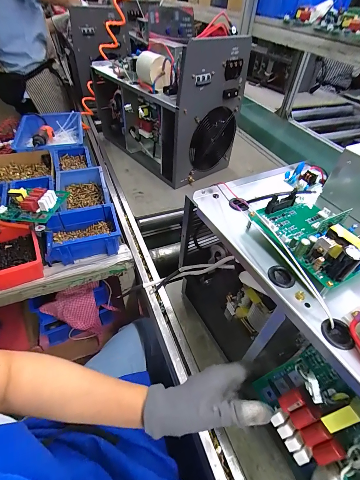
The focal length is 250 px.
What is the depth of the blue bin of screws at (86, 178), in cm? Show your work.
Opposite edges: (55, 185), (106, 185)
Actual size ≈ 13.4 cm
Size in the image = 106 - 55 = 51 px
Distance = focal length * actual size / size in the image = 250 * 13.4 / 51 = 65.7 cm
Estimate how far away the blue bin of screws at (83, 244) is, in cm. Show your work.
Opposite edges: (46, 234), (121, 234)
Actual size ≈ 17.0 cm
Size in the image = 121 - 46 = 75 px
Distance = focal length * actual size / size in the image = 250 * 17.0 / 75 = 56.7 cm
